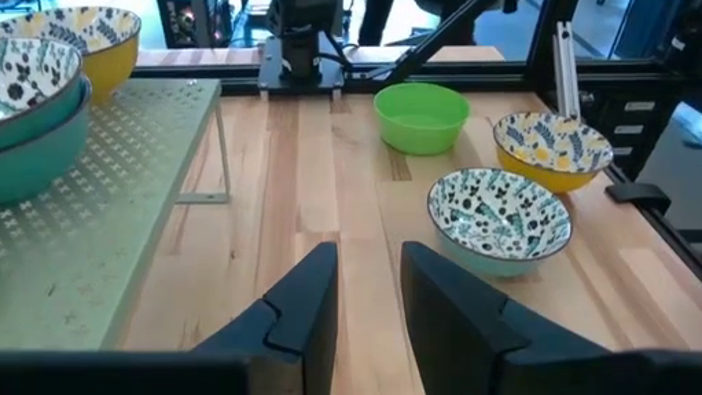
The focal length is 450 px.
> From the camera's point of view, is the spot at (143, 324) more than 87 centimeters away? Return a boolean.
False
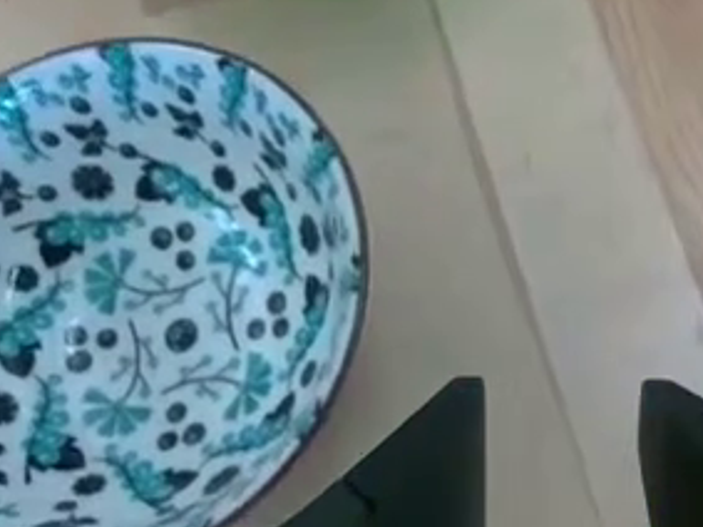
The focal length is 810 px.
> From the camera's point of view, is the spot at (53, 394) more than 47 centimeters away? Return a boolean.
False
